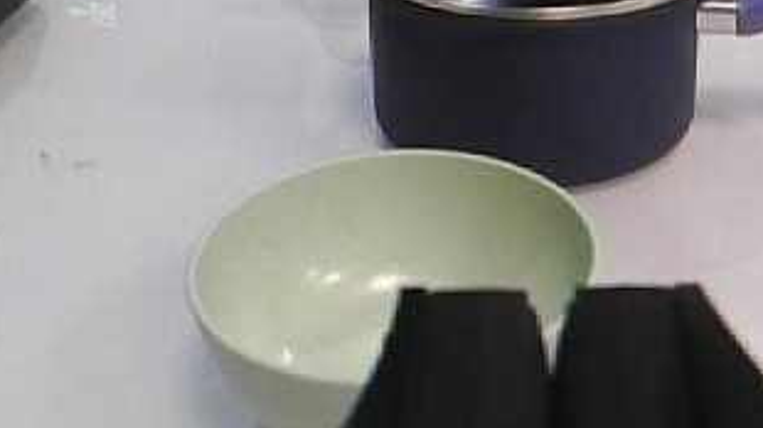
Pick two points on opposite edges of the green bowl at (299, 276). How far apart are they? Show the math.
True size ≈ 13.5 cm
Edge pixels: (214, 357), (559, 187)
Size in the image = √((559 − 214)² + (357 − 187)²) = 385 px
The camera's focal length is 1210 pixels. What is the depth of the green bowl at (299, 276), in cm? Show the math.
Distance = focal length × true size ÷ size in the image = 1210 × 13.5 ÷ 385 = 42.4 cm
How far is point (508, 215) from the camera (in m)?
0.456
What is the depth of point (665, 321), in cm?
10.8
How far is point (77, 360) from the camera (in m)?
0.441
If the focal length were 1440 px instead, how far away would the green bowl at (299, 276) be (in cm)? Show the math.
Distance = focal length × true size ÷ size in the image = 1440 × 13.5 ÷ 385 = 50.5 cm
